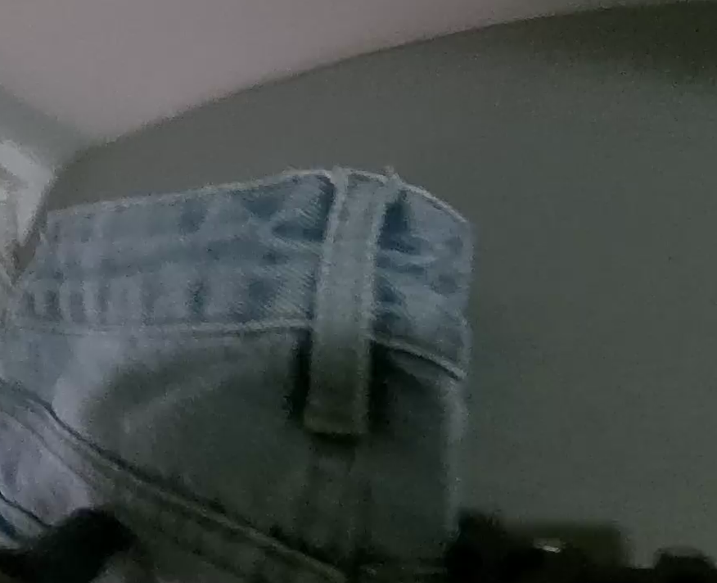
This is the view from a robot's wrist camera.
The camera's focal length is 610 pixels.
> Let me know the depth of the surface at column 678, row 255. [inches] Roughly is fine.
About 6 inches
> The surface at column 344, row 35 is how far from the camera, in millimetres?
About 330 millimetres
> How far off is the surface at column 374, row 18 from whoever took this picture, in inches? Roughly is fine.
About 12 inches
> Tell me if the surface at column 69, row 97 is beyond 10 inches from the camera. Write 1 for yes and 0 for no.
1
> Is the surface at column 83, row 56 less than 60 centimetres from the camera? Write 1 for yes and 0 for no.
1
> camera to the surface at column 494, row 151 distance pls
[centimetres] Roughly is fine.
About 23 centimetres
